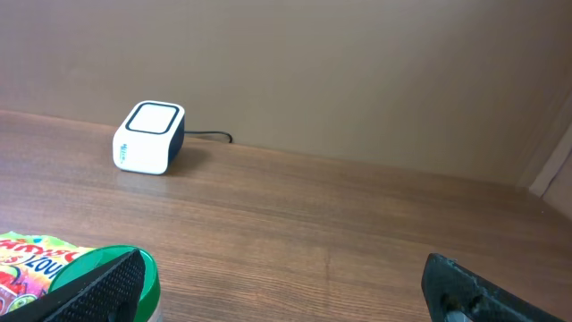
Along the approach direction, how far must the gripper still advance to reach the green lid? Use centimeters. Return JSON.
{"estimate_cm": 8.8}
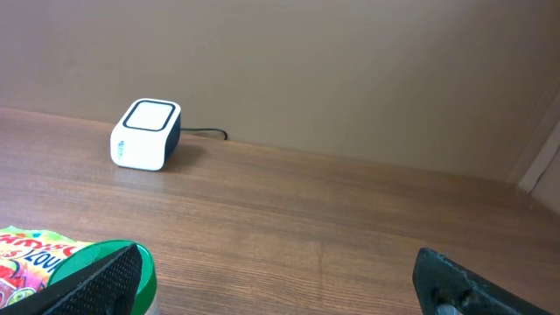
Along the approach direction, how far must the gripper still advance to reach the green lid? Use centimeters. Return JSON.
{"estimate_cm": 8.3}
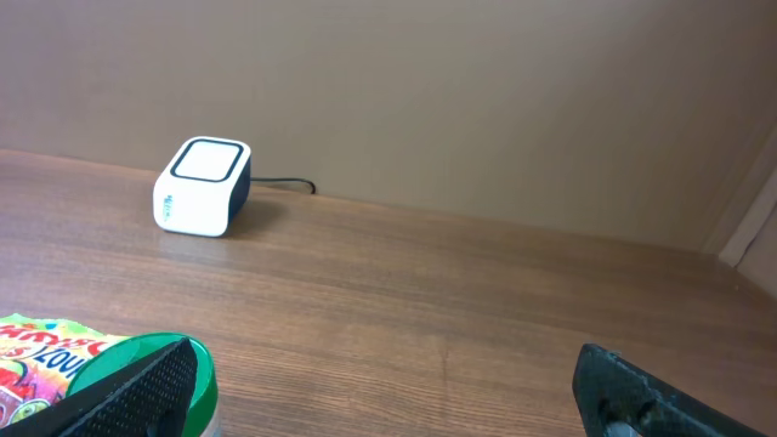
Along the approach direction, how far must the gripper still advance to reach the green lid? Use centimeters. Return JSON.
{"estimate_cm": 8.4}
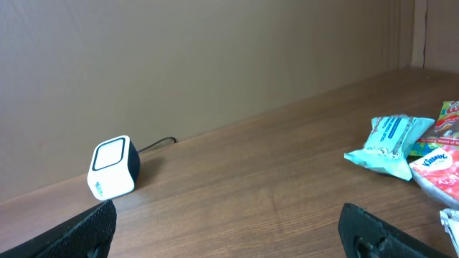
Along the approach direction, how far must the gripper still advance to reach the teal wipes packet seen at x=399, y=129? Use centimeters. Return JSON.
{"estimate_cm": 23.0}
